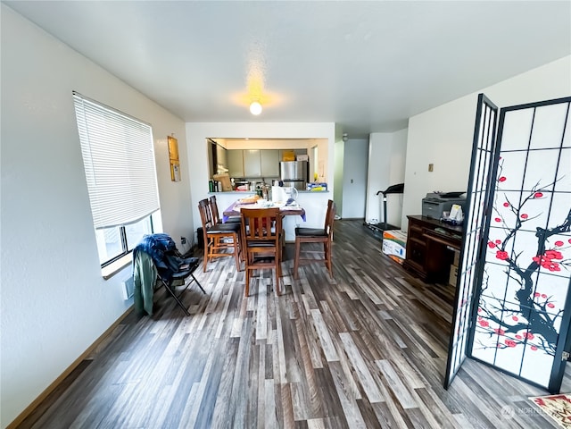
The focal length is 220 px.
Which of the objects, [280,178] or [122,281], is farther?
[280,178]

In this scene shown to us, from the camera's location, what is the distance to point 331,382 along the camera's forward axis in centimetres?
147

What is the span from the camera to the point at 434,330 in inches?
77.1

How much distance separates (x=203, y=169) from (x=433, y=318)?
13.6ft

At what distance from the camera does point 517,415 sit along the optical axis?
4.14 ft

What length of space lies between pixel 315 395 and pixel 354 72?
2659mm

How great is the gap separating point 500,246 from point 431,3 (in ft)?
5.16

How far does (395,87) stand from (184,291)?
136 inches

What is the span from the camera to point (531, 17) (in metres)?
1.39

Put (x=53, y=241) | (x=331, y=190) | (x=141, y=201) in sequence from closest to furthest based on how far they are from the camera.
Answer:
(x=53, y=241)
(x=141, y=201)
(x=331, y=190)

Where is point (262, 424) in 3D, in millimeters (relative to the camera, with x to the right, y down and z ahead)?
(-128, 1181, 1221)

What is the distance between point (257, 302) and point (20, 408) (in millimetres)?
1684

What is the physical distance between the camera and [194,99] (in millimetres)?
2826

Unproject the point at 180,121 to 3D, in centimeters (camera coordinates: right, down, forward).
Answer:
(-186, -166, 386)

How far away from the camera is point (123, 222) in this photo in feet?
7.22

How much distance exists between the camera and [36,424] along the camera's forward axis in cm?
124

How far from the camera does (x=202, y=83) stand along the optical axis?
2.33 m

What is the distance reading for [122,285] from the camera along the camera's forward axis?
2.14m

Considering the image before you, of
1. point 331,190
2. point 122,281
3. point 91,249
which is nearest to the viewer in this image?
point 91,249

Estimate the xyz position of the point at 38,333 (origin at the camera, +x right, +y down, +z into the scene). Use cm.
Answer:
(-155, 75, 136)

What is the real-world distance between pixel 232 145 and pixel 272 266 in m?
4.55

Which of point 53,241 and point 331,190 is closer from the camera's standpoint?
point 53,241

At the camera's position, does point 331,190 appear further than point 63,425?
Yes
